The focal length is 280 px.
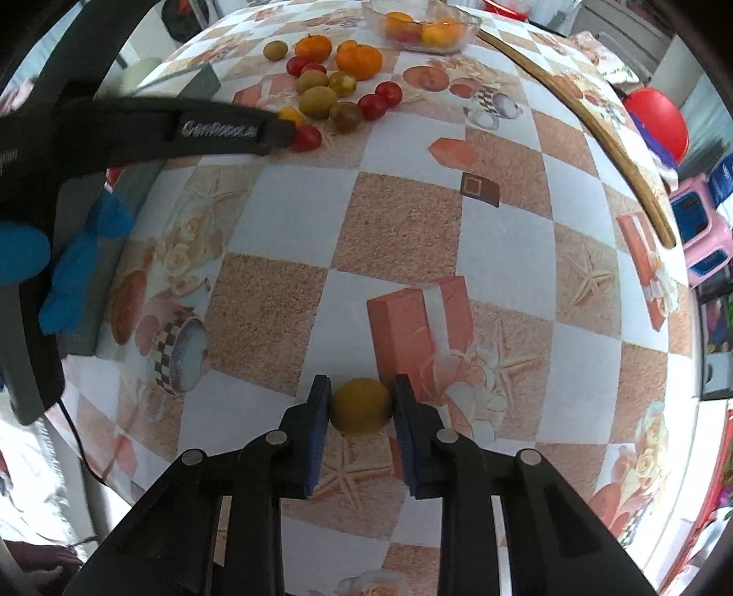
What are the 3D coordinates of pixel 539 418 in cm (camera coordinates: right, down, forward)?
(9.4, 5.5, 11.8)

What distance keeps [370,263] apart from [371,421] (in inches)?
3.01

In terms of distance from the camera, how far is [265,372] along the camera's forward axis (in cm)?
13.2

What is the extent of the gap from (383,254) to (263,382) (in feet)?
0.29

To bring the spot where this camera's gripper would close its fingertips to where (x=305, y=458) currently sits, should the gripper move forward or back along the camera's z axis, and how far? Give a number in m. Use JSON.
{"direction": "back", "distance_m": 0.061}

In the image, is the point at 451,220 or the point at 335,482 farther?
the point at 451,220

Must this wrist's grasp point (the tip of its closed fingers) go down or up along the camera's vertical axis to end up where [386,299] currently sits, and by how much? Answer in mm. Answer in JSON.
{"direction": "up", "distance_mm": 43}

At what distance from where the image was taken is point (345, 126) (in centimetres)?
15.1

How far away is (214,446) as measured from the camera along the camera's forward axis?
0.12 meters

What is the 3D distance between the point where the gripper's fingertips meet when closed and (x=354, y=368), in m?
0.01

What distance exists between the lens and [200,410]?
5.07 inches

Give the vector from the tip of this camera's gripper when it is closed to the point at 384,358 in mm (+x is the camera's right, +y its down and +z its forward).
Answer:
(11, -15, 1)

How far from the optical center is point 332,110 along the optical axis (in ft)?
0.49

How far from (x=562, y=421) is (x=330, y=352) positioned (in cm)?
13.2

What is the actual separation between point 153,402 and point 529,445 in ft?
0.70

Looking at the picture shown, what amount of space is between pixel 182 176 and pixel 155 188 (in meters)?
0.03

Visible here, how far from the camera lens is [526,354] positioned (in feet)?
0.41

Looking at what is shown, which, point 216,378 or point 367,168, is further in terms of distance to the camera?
point 367,168

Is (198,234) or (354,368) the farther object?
(198,234)

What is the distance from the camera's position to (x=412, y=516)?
11.2cm

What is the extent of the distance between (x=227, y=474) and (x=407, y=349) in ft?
0.31

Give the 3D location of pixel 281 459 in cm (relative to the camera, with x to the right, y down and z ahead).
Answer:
(-2.2, 4.0, 6.8)

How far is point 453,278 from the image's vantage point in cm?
13.7

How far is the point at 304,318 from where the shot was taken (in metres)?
0.14

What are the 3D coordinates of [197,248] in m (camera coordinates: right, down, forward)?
(-0.100, -0.040, 0.150)
